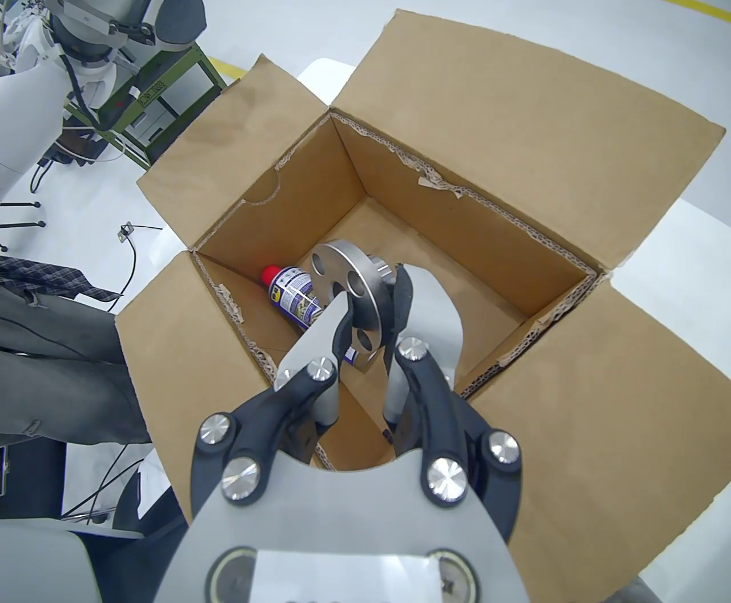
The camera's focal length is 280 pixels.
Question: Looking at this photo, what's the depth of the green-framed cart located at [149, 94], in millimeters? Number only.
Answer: 1216

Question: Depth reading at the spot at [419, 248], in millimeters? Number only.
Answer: 380

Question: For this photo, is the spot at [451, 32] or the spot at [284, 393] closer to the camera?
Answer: spot at [284, 393]

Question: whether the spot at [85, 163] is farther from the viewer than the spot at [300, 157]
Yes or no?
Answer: yes

